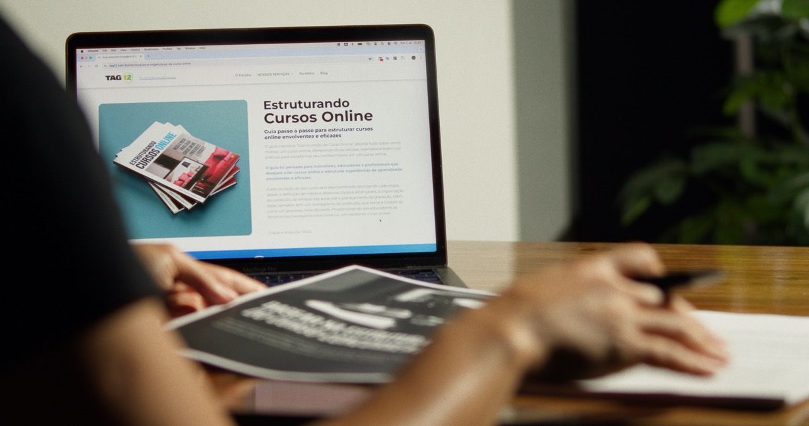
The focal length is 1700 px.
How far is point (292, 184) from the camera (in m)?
1.341
